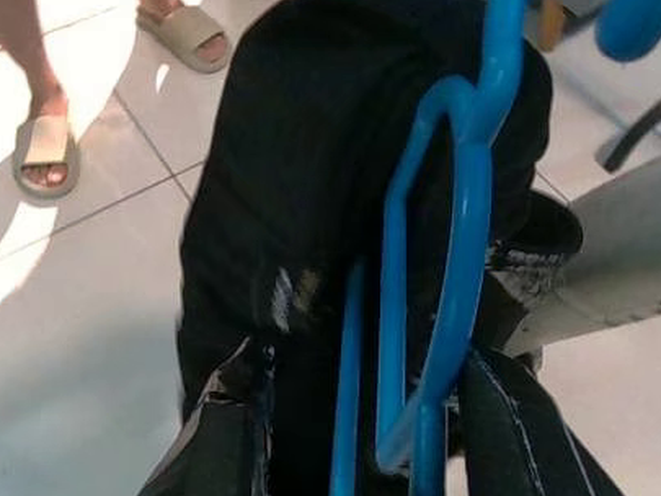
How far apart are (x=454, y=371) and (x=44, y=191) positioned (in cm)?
108.8

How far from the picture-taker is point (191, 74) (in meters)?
1.243

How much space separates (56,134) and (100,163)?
0.298 feet

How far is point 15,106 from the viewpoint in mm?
1191

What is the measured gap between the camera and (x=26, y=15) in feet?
3.202

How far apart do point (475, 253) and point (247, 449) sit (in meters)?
0.047

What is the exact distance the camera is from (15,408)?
0.907 meters

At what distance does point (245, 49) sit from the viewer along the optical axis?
208 mm

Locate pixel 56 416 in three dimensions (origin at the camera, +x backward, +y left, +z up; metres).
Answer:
(-0.902, 0.380, -0.234)

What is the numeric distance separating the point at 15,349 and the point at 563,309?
810 millimetres

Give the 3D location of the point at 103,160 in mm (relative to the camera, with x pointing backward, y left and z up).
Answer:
(-1132, 390, 150)

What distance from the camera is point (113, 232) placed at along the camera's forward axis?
1.062 m

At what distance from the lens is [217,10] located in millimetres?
1334

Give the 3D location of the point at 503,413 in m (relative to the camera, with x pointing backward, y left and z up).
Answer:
(-0.084, -0.022, -0.021)

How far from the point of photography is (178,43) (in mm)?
1216

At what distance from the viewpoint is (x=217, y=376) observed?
9.5 cm
